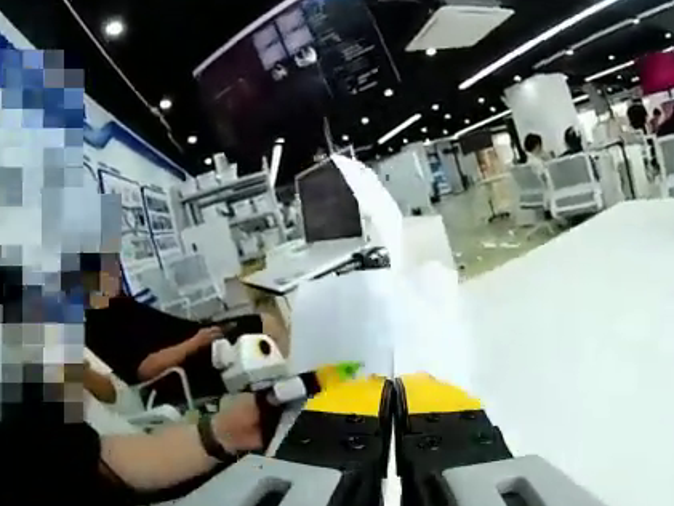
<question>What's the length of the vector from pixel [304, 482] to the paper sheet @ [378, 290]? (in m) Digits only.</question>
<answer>0.3</answer>
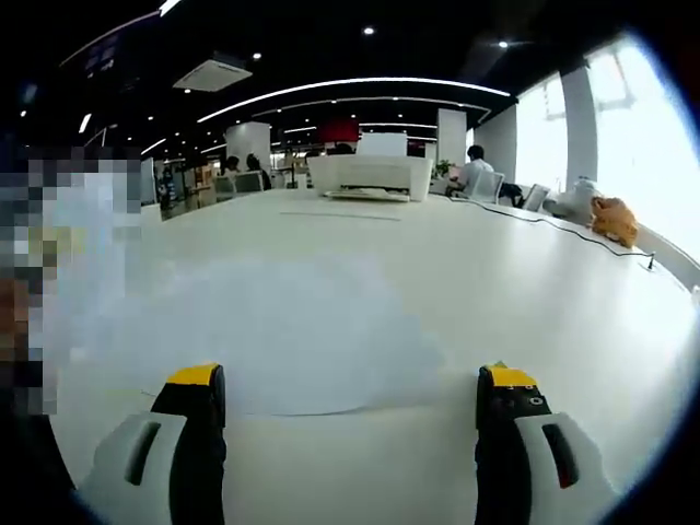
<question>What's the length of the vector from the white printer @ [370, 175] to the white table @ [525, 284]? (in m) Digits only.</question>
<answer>0.6</answer>
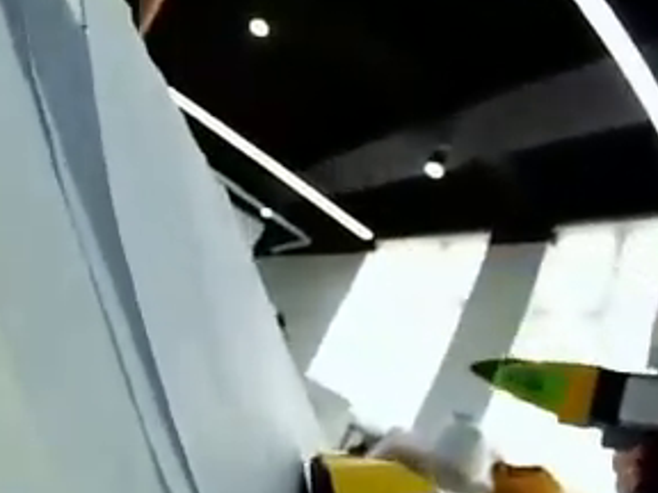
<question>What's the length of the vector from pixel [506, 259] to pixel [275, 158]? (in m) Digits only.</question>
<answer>2.3</answer>
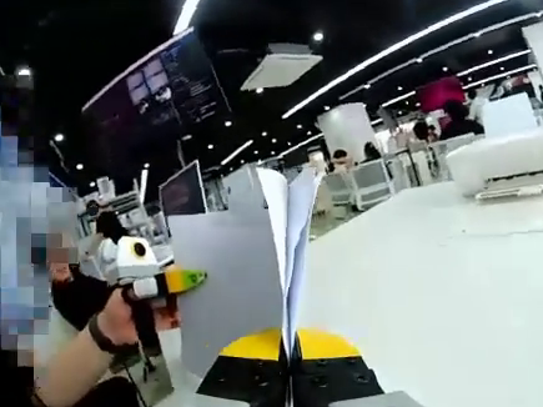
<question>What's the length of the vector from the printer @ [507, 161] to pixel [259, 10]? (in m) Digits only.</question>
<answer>2.8</answer>
